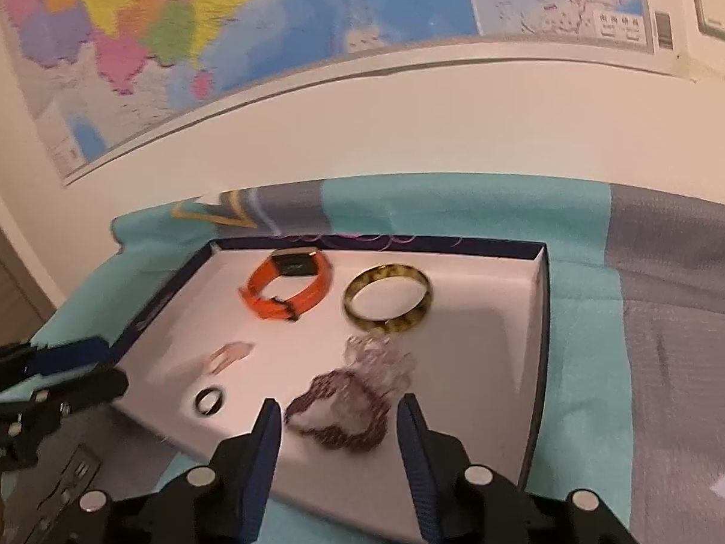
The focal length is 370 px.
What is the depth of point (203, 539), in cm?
6.0
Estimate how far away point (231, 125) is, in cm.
34.2
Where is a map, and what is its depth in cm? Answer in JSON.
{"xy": [152, 38], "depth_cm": 28.4}
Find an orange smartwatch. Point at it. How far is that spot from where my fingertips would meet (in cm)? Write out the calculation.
Where the fingertips would meet: pixel (339, 417), depth ≈ 12.9 cm
Orange smartwatch: pixel (286, 263), depth ≈ 29.6 cm
Ahead = object depth − fingertip depth = 29.6 − 12.9 = 16.7 cm
Right of the fingertips ≈ -4.2 cm
Down from the fingertips ≈ -8.0 cm
Total distance = √(ahead² + right² + down²) = √(16.7² + (-4.2)² + (-8.0)²) = 19.0 cm
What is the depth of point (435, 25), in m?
0.20
